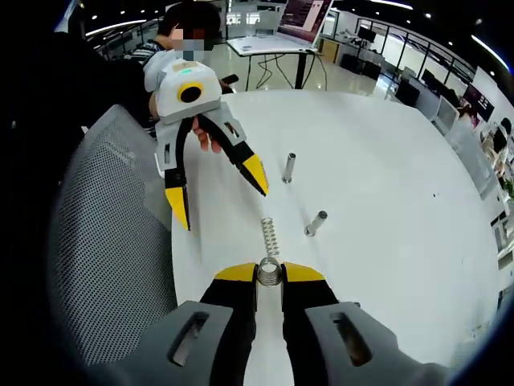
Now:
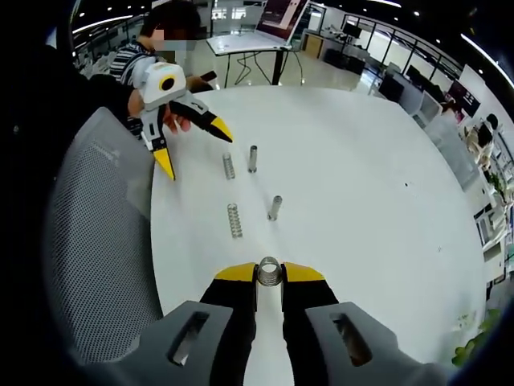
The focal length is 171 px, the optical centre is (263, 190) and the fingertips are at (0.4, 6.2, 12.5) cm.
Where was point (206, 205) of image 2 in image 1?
[236, 218]
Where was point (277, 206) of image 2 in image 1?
[320, 222]
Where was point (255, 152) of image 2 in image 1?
[293, 160]
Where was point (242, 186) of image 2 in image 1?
[277, 197]
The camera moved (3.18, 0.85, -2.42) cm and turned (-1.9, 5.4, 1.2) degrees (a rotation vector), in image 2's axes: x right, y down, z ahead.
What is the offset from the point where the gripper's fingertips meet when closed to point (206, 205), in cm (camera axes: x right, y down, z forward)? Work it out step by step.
Match in image 1: (236, 218)
Lens distortion: too large to triangulate
Estimated depth ≈ 26.9 cm
Right of the camera ≈ -9.5 cm
Down from the camera ≈ 2.4 cm
Offset = (right, down, depth) − fingertips = (-9.5, 2.4, 26.9) − (0.4, 6.2, 12.5) = (-9.9, -3.8, 14.4) cm
Would the fingertips close on that exact spot? no
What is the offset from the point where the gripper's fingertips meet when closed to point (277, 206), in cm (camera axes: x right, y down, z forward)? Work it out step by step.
Match in image 1: (320, 222)
Lens distortion: too large to triangulate
Estimated depth ≈ 22.7 cm
Right of the camera = (x − centre x) × depth ÷ focal length = (277 − 263) × 22.7 ÷ 171 = 1.9 cm
Down from the camera = (y − centre y) × depth ÷ focal length = (206 − 190) × 22.7 ÷ 171 = 2.1 cm
Offset = (right, down, depth) − fingertips = (1.9, 2.1, 22.7) − (0.4, 6.2, 12.5) = (1.5, -4.1, 10.2) cm
Would the fingertips close on that exact spot? no
